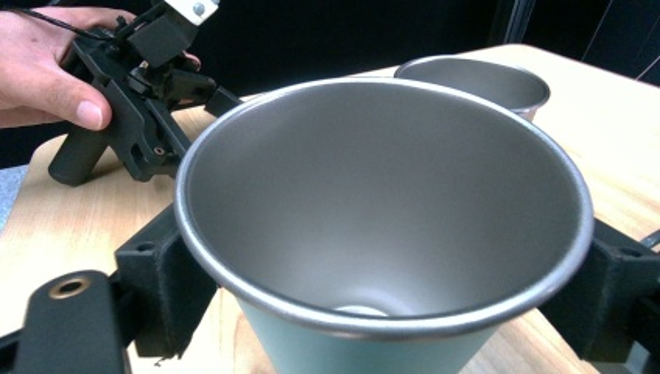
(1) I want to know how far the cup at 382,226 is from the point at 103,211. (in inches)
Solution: It comes to 8.0 in.
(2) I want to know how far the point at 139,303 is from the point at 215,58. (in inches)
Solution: It comes to 40.0 in.
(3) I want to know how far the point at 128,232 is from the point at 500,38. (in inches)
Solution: It comes to 55.4 in.
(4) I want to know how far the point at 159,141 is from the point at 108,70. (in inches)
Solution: It comes to 1.8 in.
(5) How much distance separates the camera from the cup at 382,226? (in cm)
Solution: 13.1 cm.
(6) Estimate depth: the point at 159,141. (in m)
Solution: 0.193 m.
